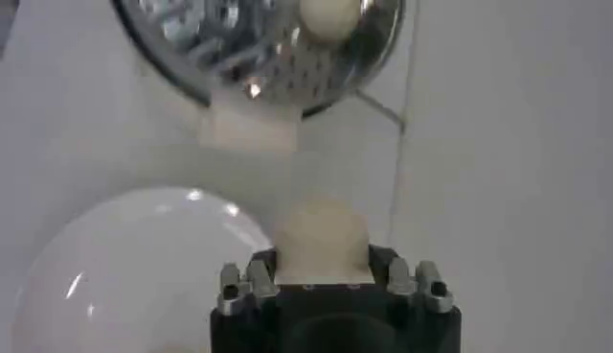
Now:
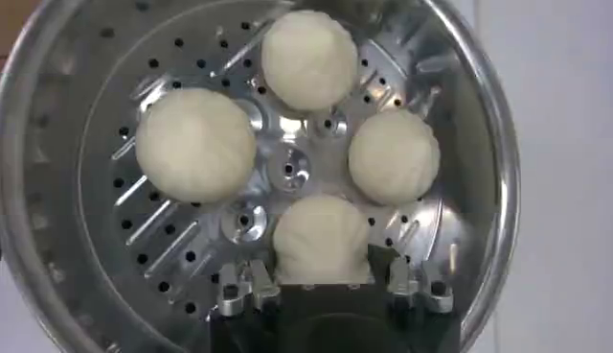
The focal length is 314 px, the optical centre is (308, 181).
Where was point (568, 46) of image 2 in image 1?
out of view
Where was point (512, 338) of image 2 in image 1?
[408, 196]
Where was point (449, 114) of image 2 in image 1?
out of view
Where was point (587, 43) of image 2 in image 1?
out of view
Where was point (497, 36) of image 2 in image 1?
out of view
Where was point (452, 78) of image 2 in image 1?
out of view
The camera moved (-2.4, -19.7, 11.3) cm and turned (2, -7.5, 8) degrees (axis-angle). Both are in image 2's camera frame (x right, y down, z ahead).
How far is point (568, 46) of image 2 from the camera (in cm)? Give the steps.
Match in image 1: out of view, so can't triangulate
Depth by eye ≈ 41.3 cm
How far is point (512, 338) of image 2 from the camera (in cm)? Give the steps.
Match in image 1: (408, 196)
Lens distortion: small
Corrected for the turn = (408, 196) rotated by (-2, 7.5, -8) degrees = (458, 190)
Disparity in y = 190 - 338 = -148 px
Pixels from centre = 190 - 181 = 9 px
Depth = (focal length × move down - pixels from centre × move ahead) / disparity = (314 × (-19.7) - 9 × 11.3) / (-148) = (-6185.8 - 101.7) / (-148) = -6287.5 / (-148) = 42.5 cm
